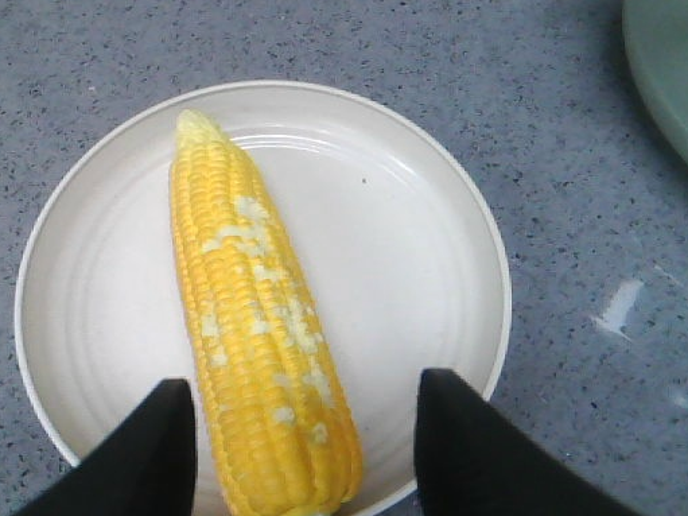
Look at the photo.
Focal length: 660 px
| measured depth of the point at (113, 458) | 8 cm |
| measured depth of the point at (660, 337) | 28 cm |
| measured depth of the point at (449, 437) | 10 cm |
| measured depth of the point at (389, 357) | 27 cm |
